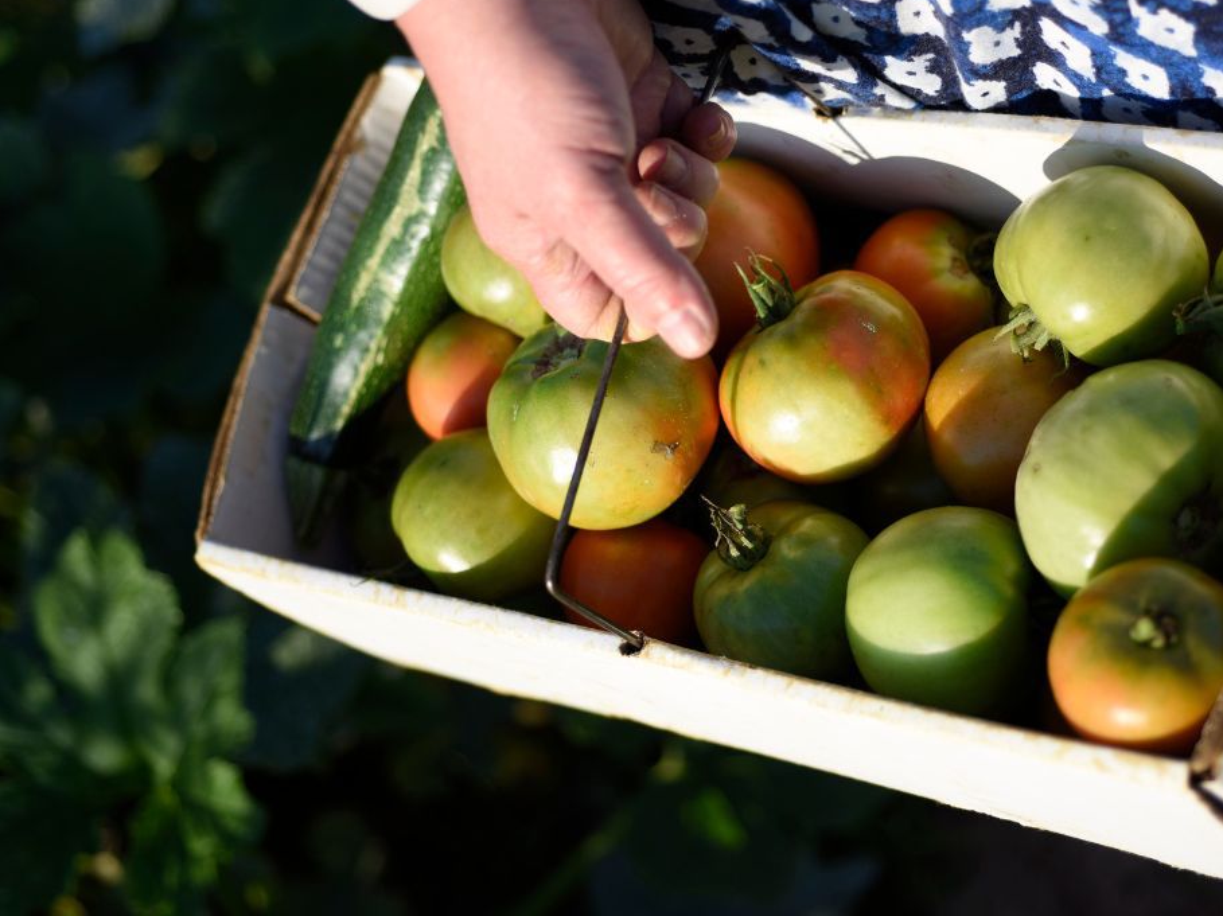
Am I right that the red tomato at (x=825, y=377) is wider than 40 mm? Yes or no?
Yes
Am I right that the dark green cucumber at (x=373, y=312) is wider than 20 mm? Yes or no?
Yes
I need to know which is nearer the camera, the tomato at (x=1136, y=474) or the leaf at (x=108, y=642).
The tomato
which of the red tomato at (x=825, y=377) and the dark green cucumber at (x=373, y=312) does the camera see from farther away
The dark green cucumber
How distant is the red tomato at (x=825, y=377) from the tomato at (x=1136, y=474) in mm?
About 110 mm
